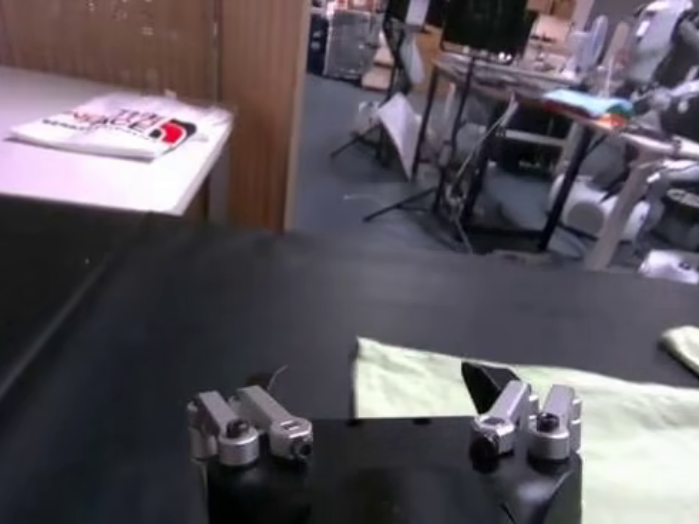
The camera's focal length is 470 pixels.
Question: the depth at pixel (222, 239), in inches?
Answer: It's 20.2 inches away.

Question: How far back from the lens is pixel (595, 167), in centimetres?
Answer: About 318.1 centimetres.

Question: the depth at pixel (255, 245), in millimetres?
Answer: Somewhere near 512 millimetres.

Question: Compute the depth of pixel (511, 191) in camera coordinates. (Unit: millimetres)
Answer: I'd estimate 3325 millimetres.

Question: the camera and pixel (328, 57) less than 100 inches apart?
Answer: No

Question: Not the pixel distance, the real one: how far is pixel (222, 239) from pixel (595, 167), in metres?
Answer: Somewhere around 3.303 metres.

